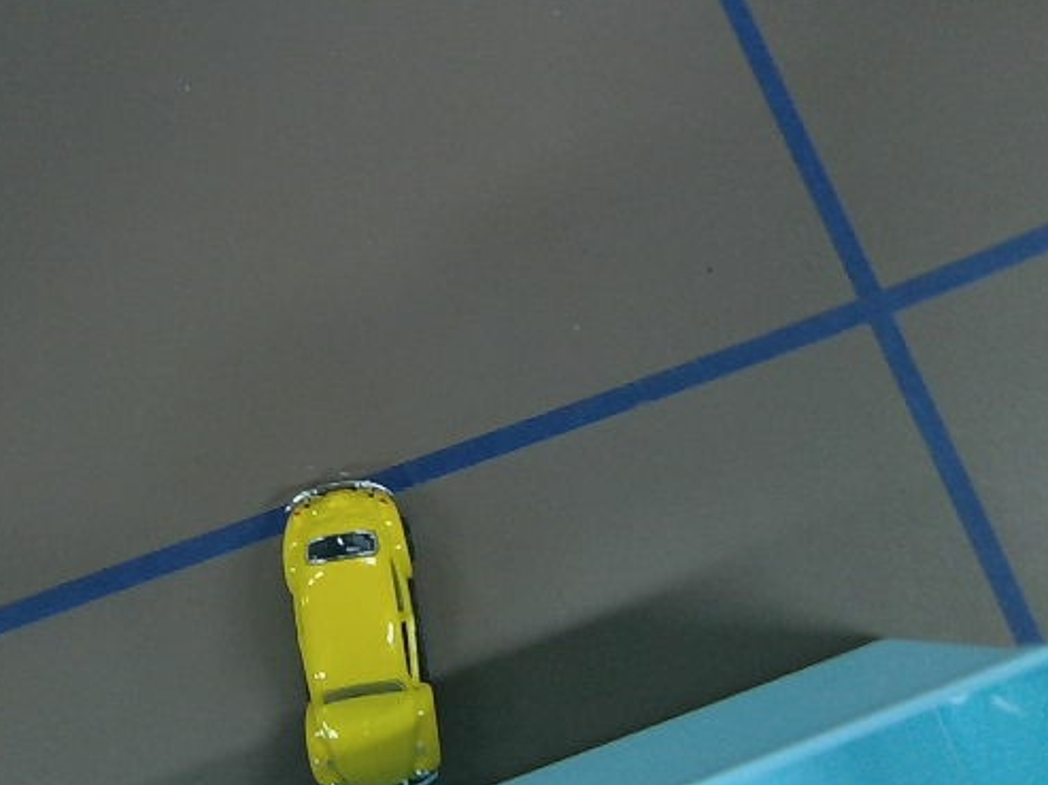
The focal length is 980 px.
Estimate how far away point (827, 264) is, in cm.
38.0
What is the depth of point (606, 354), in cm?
37.6
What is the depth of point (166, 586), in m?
0.36
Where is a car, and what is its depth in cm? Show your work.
Position in the image: (373, 735)
Edge pixels: (300, 648), (416, 633)
Apparent size = √((416 − 300)² + (648 − 633)²) = 117 px
Physical size ≈ 4.0 cm
Depth = focal length × physical size / apparent size = 980 × 4.0 / 117 = 33.5 cm
